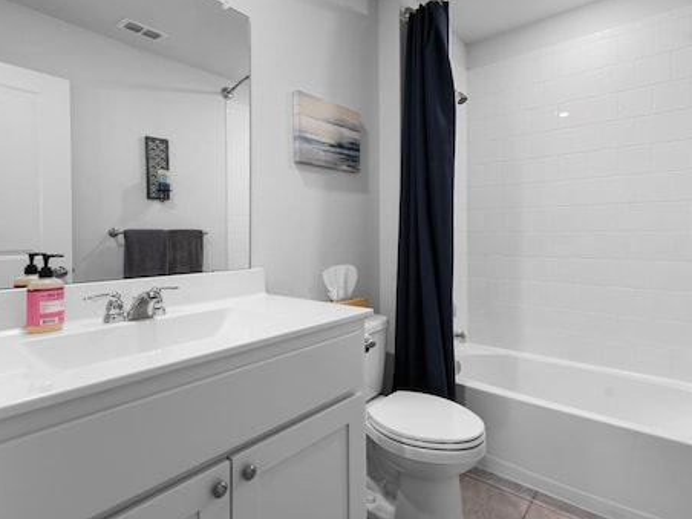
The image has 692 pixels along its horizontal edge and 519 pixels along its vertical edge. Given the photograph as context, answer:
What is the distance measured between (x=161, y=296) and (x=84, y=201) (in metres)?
0.33

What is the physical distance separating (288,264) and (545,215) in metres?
1.53

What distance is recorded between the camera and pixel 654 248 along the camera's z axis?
6.09ft

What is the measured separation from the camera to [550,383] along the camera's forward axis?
219 cm

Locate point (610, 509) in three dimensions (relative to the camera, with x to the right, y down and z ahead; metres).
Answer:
(1.05, 0.98, 1.52)

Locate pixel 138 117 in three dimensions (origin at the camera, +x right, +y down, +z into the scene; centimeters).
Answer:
(-62, -44, 119)

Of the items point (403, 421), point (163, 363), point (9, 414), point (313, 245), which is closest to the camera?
point (9, 414)

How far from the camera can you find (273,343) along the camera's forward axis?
88 cm

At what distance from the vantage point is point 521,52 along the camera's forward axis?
86.7 inches

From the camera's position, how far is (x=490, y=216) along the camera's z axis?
7.87ft

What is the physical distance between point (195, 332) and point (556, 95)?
87.1 inches

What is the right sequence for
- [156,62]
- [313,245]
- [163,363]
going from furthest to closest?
[313,245]
[156,62]
[163,363]

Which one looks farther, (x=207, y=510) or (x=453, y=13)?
(x=453, y=13)

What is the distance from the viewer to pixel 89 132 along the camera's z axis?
3.64 ft

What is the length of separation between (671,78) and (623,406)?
167cm

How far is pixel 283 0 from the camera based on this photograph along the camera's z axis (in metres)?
1.56

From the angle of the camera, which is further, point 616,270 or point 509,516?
point 616,270

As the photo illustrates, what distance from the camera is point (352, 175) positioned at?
1.94 metres

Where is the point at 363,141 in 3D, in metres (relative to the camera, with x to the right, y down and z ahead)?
(0.10, -0.62, 1.99)

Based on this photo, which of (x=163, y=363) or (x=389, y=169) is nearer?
(x=163, y=363)

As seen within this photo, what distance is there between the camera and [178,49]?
1285 mm

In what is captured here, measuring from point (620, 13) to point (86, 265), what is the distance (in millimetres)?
2634

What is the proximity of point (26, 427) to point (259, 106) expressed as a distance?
124 centimetres
